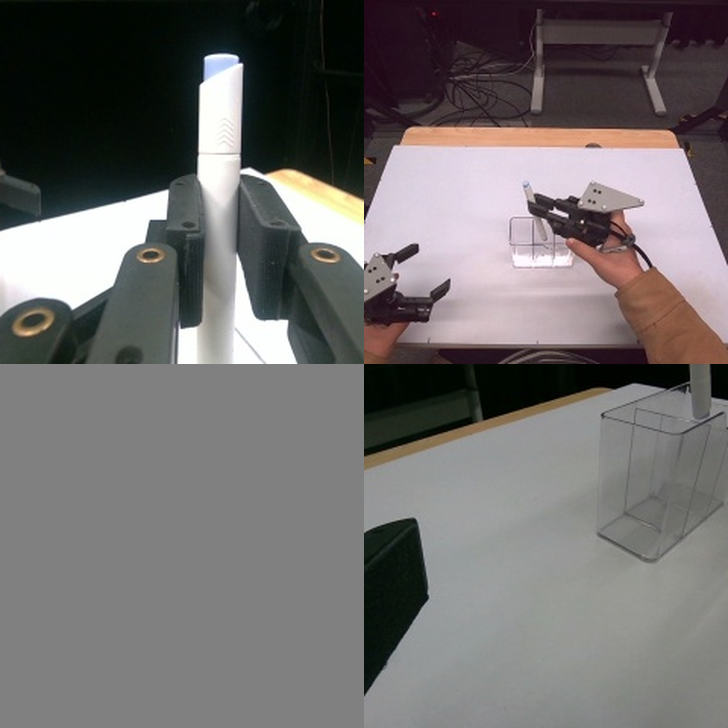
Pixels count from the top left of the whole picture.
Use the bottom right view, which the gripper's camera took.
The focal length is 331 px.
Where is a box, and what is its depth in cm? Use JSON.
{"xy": [666, 478], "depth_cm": 21.6}
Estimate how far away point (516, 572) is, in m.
0.258
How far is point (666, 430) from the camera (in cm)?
27.0
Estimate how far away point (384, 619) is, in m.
0.073
